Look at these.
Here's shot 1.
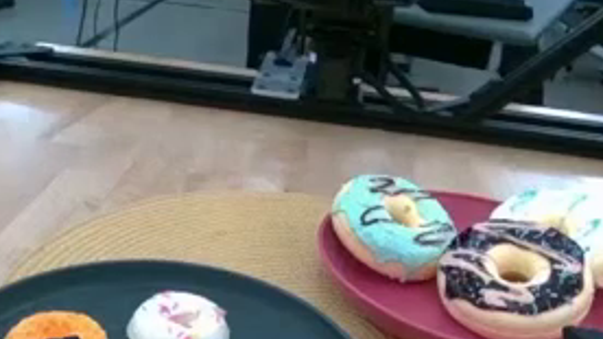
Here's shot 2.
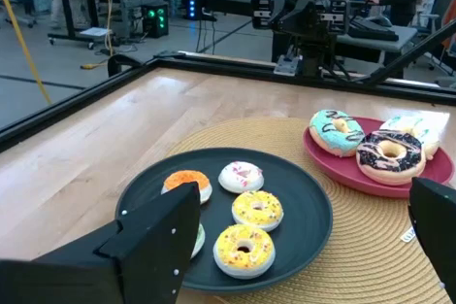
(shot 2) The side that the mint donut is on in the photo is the right.
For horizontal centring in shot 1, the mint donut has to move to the left.
